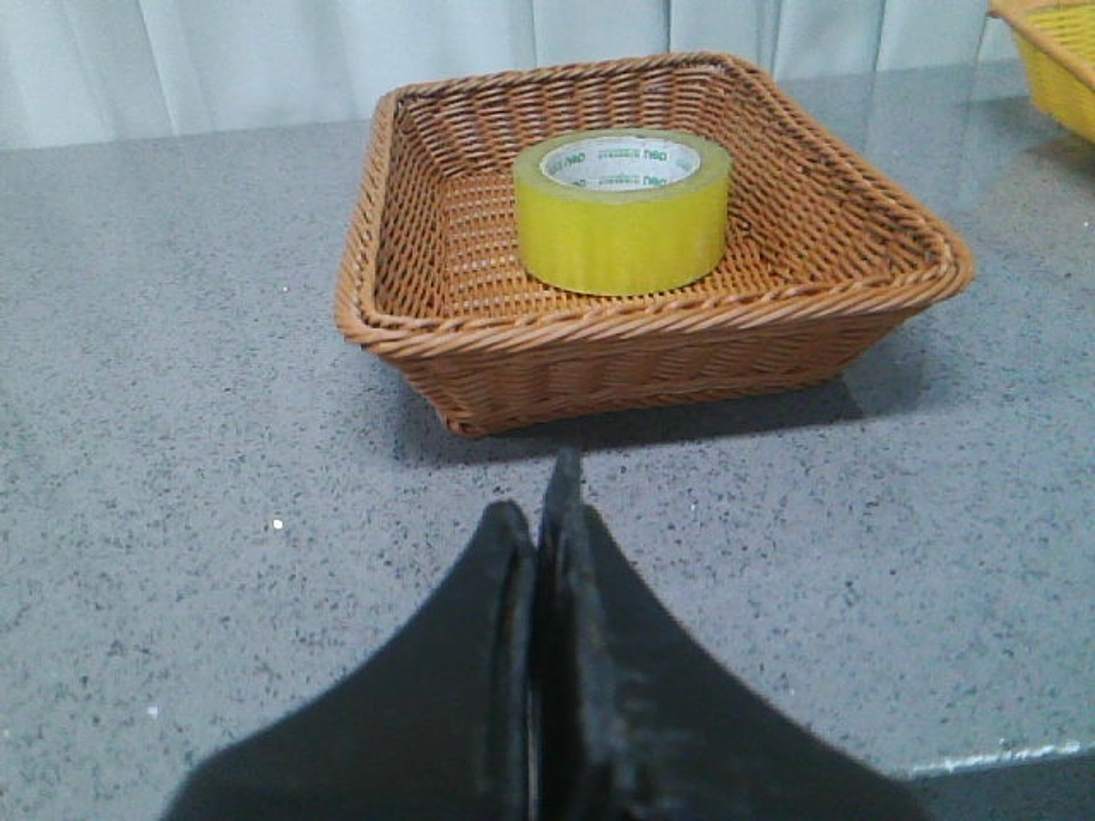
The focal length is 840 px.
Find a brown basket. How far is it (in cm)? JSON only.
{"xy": [515, 366], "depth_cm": 30.8}
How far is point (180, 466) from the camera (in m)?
0.351
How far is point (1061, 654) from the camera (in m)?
0.246
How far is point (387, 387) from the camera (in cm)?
38.8
